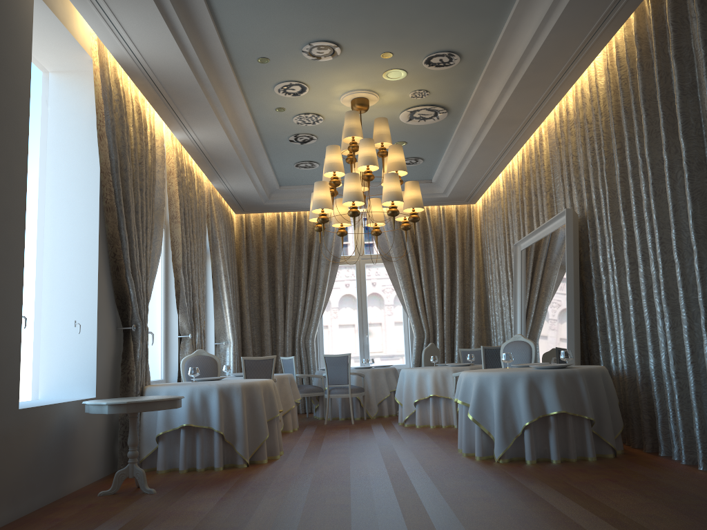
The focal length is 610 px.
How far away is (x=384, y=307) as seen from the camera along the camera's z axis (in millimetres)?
19210

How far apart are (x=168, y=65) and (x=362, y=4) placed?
2.08m

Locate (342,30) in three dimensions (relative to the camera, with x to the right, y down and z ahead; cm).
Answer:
(-11, -238, 623)

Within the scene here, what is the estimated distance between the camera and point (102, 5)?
5.17 metres

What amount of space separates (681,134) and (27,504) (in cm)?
583

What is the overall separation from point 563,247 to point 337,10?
149 inches

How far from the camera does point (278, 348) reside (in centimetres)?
1210

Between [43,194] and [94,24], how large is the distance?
1756 millimetres

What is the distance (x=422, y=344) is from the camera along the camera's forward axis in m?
12.1

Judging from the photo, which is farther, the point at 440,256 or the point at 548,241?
the point at 440,256

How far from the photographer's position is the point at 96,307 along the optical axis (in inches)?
232

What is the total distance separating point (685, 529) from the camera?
339 cm

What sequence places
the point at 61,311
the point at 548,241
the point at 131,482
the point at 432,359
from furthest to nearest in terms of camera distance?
the point at 432,359 > the point at 548,241 > the point at 61,311 > the point at 131,482

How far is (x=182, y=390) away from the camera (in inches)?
240

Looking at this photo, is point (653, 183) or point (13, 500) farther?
point (653, 183)

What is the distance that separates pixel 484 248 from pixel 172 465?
823 centimetres

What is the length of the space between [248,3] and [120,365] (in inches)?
152

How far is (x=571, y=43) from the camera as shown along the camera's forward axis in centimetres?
618

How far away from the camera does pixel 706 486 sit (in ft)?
14.3

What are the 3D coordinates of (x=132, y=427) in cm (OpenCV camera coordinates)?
(-187, 138, 520)

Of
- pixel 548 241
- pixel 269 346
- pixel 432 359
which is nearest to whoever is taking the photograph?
pixel 548 241

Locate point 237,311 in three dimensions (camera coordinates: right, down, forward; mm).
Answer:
(-2267, 914, 12004)

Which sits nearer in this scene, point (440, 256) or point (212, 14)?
point (212, 14)
